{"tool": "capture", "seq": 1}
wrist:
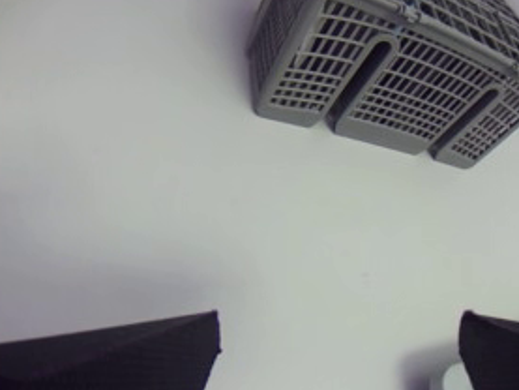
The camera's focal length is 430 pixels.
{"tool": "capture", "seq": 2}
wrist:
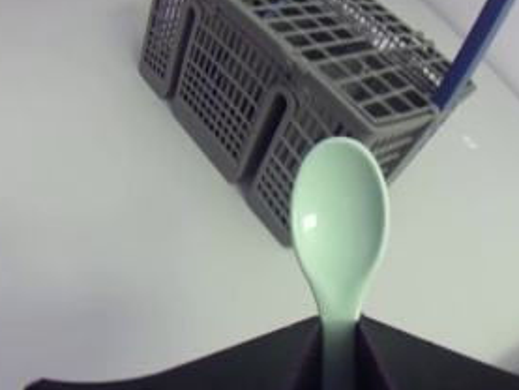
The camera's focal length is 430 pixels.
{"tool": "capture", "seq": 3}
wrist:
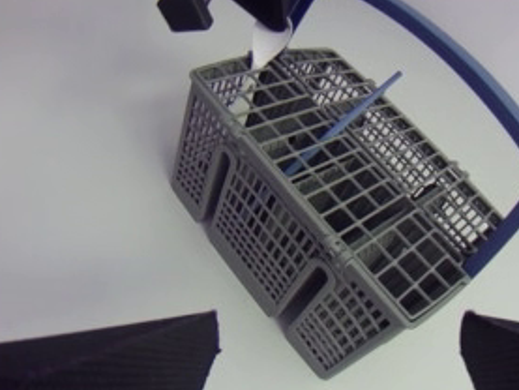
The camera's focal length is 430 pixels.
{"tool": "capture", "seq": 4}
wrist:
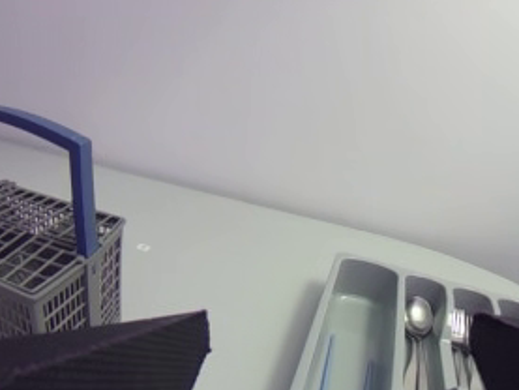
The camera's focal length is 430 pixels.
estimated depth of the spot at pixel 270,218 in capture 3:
0.269 m.
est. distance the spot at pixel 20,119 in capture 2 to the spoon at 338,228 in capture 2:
0.285 m.
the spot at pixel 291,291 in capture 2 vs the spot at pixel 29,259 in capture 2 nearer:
The spot at pixel 29,259 in capture 2.
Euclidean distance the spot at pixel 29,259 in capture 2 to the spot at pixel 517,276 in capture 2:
0.403 m.
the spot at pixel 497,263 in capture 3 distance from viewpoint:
0.430 m.
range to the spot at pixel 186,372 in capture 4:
0.089 m.
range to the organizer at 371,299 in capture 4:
0.533 m.
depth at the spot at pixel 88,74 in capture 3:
0.432 m.
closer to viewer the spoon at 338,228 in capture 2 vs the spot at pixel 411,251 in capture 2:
The spoon at 338,228 in capture 2.
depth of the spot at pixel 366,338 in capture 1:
0.237 m.
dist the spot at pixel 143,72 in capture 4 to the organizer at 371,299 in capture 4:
0.604 m.
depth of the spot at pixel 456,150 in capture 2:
0.444 m.
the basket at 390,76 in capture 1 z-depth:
0.274 m.
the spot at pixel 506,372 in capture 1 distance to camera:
0.071 m.
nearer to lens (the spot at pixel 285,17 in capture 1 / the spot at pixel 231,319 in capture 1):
The spot at pixel 231,319 in capture 1.
